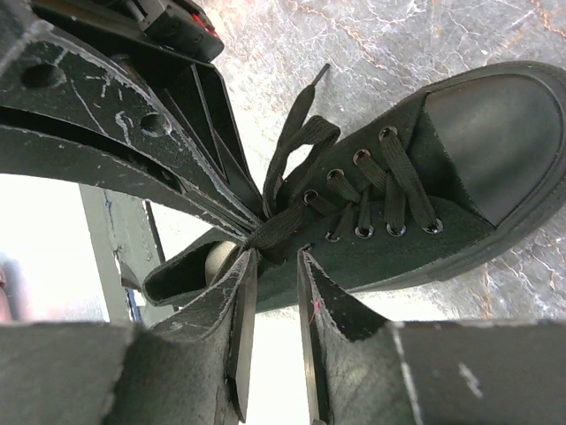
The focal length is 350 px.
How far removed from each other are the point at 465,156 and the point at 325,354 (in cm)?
10.9

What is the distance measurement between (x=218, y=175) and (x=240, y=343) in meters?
0.07

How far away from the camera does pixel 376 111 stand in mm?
212

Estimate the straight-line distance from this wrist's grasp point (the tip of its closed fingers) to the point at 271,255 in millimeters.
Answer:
37

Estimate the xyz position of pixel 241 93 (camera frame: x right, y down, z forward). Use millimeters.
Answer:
(-32, -96, 277)

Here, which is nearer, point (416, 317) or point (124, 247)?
point (416, 317)

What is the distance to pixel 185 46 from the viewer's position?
0.419 feet

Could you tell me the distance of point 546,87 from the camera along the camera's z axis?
12.7cm

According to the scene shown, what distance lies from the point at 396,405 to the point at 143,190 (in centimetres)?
10.9

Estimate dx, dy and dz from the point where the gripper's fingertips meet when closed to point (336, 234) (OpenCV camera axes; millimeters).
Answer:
(30, -10, 26)

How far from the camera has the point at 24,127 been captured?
0.279 ft

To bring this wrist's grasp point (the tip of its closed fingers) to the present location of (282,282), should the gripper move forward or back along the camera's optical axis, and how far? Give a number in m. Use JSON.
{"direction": "forward", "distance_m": 0.052}

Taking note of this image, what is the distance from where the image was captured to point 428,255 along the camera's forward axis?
16.3 centimetres

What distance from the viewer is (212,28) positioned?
0.471 feet

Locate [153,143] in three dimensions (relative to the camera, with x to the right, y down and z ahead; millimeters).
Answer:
(-40, -22, 108)

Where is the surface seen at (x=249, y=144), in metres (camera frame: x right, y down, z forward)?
(-0.025, -0.054, 0.273)

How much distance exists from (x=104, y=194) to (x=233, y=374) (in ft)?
1.22

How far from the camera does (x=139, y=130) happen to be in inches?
4.03

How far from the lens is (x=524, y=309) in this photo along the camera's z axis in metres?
0.17

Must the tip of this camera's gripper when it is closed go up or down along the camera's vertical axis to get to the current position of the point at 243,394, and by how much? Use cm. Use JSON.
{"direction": "down", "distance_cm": 3.4}

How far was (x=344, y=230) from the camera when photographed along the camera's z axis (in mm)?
174

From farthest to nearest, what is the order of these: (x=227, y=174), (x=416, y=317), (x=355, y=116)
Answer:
(x=355, y=116) > (x=416, y=317) > (x=227, y=174)

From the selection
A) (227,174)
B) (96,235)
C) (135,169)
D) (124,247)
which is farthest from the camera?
(96,235)

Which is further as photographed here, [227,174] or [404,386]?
[227,174]

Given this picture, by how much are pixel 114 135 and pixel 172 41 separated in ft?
0.14

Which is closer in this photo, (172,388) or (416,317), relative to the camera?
(172,388)
